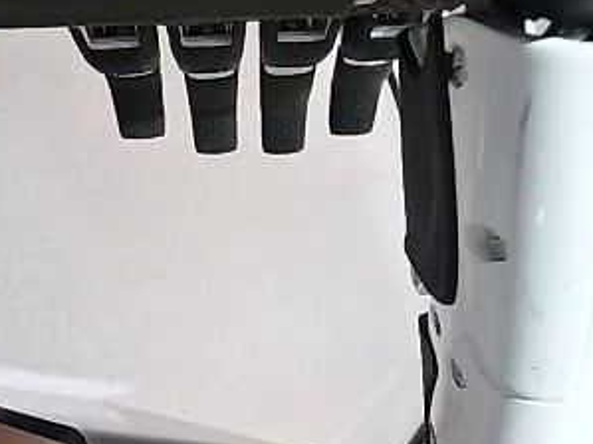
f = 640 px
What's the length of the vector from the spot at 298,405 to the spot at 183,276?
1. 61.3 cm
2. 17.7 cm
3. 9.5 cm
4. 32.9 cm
4
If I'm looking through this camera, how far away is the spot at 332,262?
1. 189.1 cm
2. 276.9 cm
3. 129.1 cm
3
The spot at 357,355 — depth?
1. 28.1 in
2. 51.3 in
2
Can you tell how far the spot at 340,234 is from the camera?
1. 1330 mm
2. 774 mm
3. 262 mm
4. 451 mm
1
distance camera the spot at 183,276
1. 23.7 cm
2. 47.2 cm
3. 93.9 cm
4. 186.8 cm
3
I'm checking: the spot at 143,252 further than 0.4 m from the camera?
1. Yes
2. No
1
